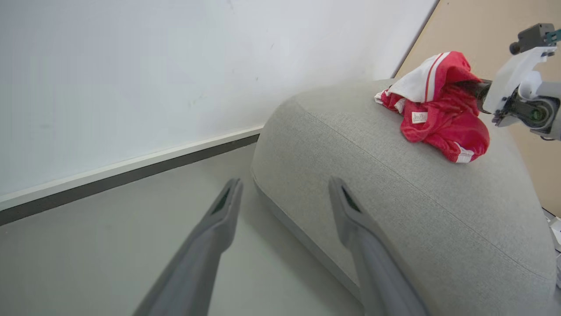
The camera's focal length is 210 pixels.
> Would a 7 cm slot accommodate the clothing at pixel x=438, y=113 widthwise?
no
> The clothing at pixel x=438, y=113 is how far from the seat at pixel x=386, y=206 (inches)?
8 in
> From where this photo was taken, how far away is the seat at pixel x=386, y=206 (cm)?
33 cm
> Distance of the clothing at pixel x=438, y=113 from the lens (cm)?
36 cm
